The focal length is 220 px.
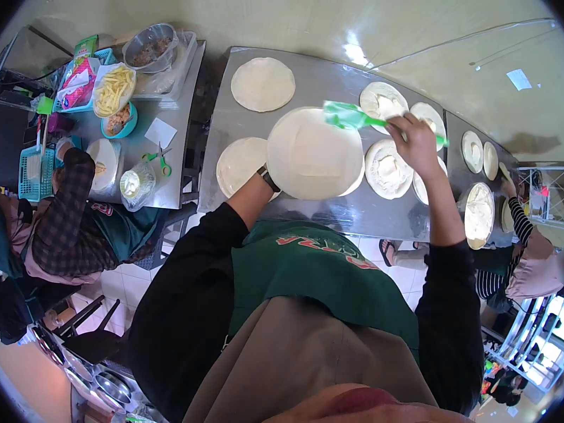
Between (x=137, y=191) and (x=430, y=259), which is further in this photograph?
(x=137, y=191)

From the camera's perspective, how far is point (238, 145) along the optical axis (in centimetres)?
60.4

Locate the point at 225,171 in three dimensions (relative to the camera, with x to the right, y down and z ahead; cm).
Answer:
(-16.5, -11.7, 61.1)

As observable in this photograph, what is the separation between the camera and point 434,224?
0.322 meters

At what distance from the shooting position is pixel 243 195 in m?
0.420

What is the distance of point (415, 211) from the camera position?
0.723 m

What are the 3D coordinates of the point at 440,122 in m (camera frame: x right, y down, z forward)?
(0.638, -0.358, 0.642)

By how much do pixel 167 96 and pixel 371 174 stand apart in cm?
70.5

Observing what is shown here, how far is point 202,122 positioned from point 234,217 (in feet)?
1.915

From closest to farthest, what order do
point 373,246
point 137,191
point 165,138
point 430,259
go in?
point 430,259
point 137,191
point 165,138
point 373,246

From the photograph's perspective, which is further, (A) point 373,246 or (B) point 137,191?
(A) point 373,246

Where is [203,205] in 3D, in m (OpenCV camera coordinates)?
(-0.242, -0.017, 0.637)

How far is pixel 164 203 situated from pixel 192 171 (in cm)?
24.8

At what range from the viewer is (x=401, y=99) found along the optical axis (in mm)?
634

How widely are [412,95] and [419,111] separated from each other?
82 millimetres

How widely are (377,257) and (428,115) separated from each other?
3.479 feet

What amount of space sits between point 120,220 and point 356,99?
0.953 m

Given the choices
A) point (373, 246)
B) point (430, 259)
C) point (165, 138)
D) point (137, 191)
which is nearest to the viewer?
point (430, 259)

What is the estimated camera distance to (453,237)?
29.5 cm

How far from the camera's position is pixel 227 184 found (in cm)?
61.7

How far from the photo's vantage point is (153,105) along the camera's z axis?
540 millimetres

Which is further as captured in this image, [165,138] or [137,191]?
[165,138]

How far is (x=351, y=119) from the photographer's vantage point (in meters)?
0.373
